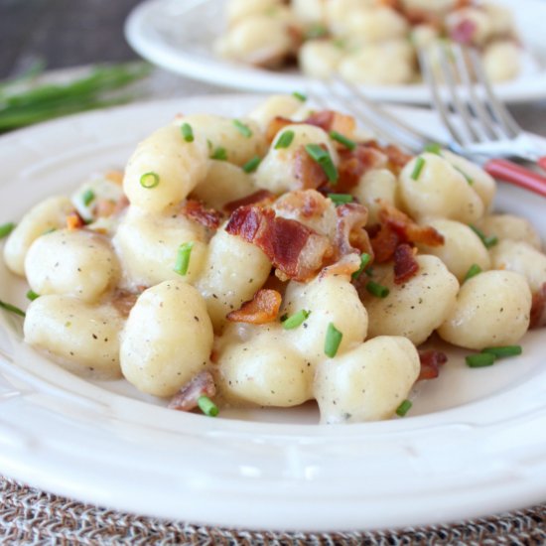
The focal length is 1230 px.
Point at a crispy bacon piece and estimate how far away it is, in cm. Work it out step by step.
Position in the image: (281, 240)
Edges: (232, 213), (322, 263)
Size in the image = √((322 − 232)² + (263 − 213)²) = 103 px
Actual size ≈ 2.5 cm
Distance from the camera = focal length × actual size ÷ size in the image = 1230 × 2.5 ÷ 103 = 29.9 cm
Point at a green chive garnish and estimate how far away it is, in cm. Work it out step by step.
Position in the image: (323, 161)
Edges: (310, 144), (337, 181)
Size in the image = √((337 − 310)² + (181 − 144)²) = 46 px
Actual size ≈ 1.2 cm
Distance from the camera = focal length × actual size ÷ size in the image = 1230 × 1.2 ÷ 46 = 32.1 cm
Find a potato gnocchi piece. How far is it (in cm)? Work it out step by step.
Position in the image: (166, 339)
Edges: (149, 393), (184, 282)
Size in the image = √((184 − 149)² + (393 − 282)²) = 116 px
Actual size ≈ 2.8 cm
Distance from the camera = focal length × actual size ÷ size in the image = 1230 × 2.8 ÷ 116 = 29.7 cm
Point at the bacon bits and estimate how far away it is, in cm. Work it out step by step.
Position in the image: (258, 308)
Edges: (228, 320), (281, 298)
Size in the image = √((281 − 228)² + (320 − 298)²) = 57 px
Actual size ≈ 1.4 cm
Distance from the camera = focal length × actual size ÷ size in the image = 1230 × 1.4 ÷ 57 = 30.2 cm
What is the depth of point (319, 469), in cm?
25.6
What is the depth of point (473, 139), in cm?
42.3
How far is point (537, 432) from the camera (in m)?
0.27
